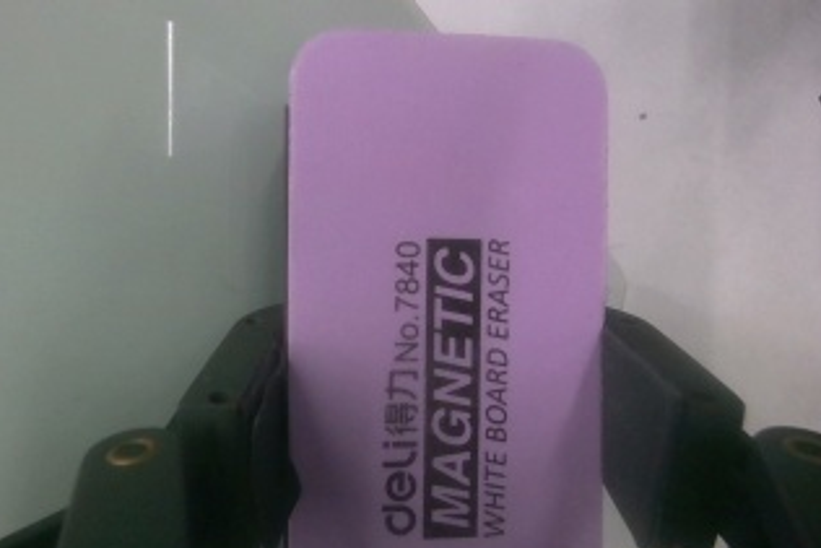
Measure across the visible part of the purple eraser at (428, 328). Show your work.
True span ≈ 4.8 cm
Opposite edges: (288, 327), (597, 331)
Span in pixels = √((597 - 288)² + (331 - 327)²) = 309 px
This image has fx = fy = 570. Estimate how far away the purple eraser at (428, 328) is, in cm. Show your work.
Depth = focal length × true span / span in pixels = 570 × 4.8 / 309 = 8.9 cm
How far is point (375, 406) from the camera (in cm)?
8.6
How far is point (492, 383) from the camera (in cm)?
8.7
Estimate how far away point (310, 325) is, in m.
0.085
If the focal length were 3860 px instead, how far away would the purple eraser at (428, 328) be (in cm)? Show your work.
Depth = focal length × true span / span in pixels = 3860 × 4.8 / 309 = 60.0 cm
